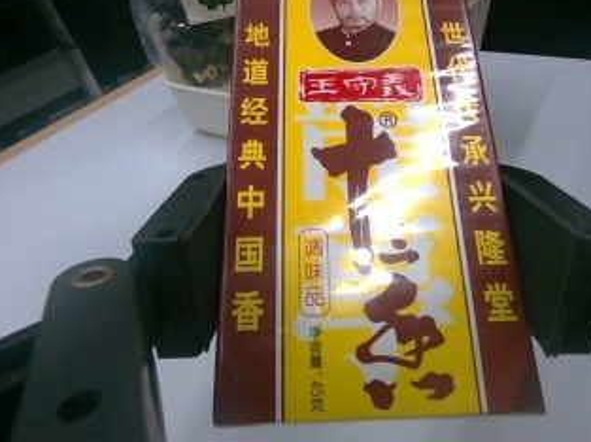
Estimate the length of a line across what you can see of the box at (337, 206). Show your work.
Physical size ≈ 5.3 cm
Edge pixels: (227, 206), (505, 206)
Apparent size = 505 - 227 = 278 px
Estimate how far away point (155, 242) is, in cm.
6.2
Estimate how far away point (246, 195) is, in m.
0.078
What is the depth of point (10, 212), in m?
0.307
